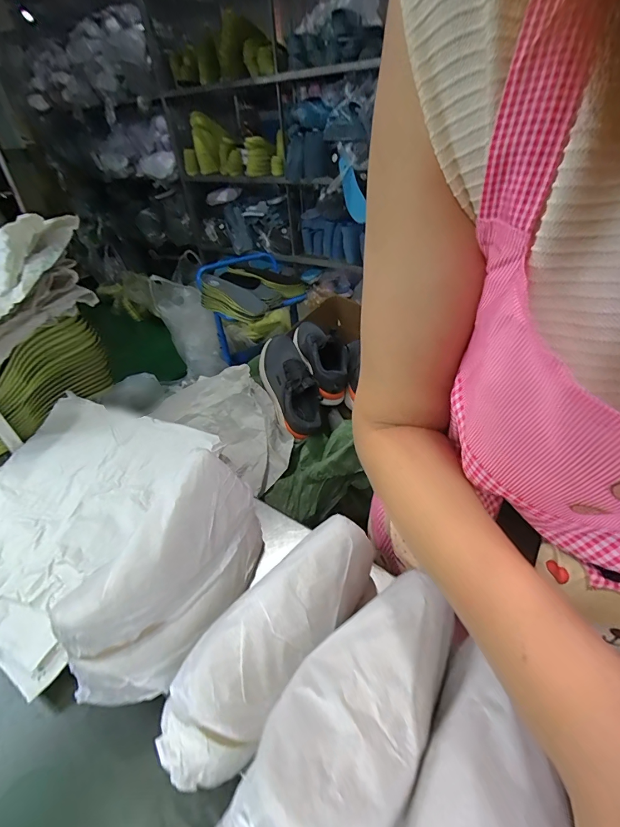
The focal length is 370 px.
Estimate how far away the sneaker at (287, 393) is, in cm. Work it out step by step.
Opposite edges: (269, 339), (314, 435)
Real size across the view ~ 28.1 cm
Size in pixels = sqrt((314 - 269)**2 + (435 - 339)**2) = 106 px
Distance from the camera = focal length * real size / size in pixels = 370 * 28.1 / 106 = 98.1 cm
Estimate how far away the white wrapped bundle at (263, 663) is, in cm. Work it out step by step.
Opposite edges: (358, 526), (170, 780)
Real size across the view ~ 29.8 cm
Size in pixels = sqrt((358 - 170)**2 + (780 - 526)**2) = 316 px
Distance from the camera = focal length * real size / size in pixels = 370 * 29.8 / 316 = 34.9 cm
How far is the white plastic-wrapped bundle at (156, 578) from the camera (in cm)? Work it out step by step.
Opposite edges: (253, 498), (75, 696)
Real size across the view ~ 28.0 cm
Size in pixels = sqrt((253 - 75)**2 + (696 - 498)**2) = 266 px
Distance from the camera = focal length * real size / size in pixels = 370 * 28.0 / 266 = 38.9 cm
